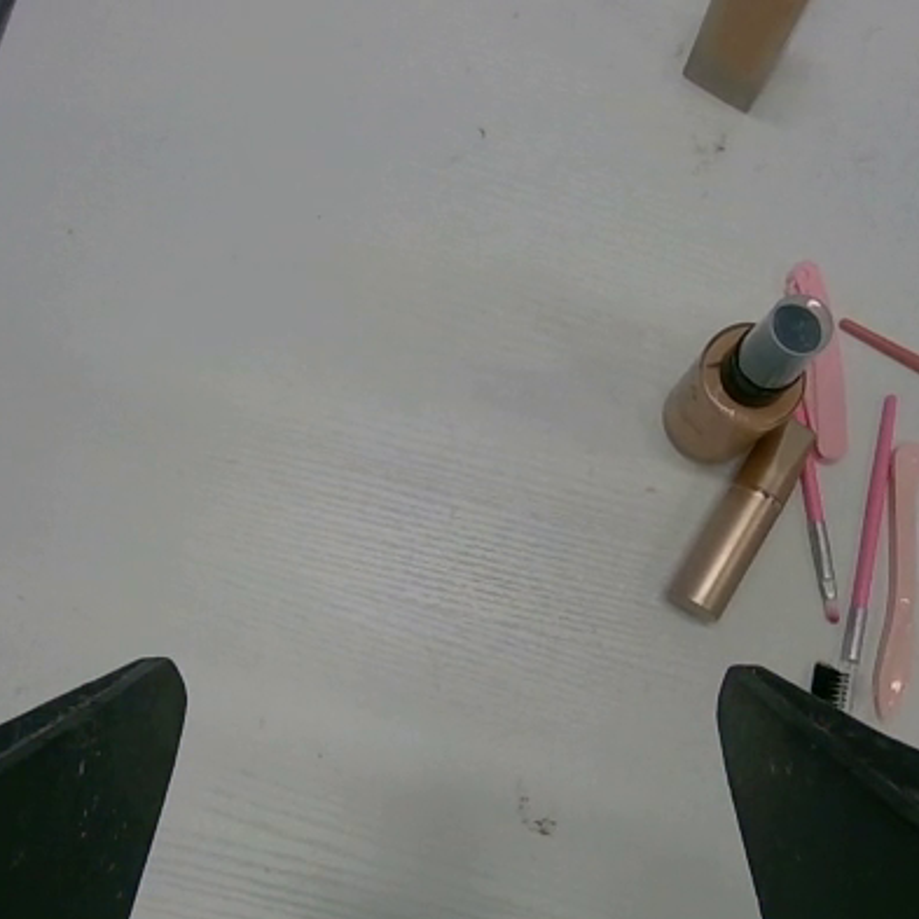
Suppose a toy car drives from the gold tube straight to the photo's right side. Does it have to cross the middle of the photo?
no
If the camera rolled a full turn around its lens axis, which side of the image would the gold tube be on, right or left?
right
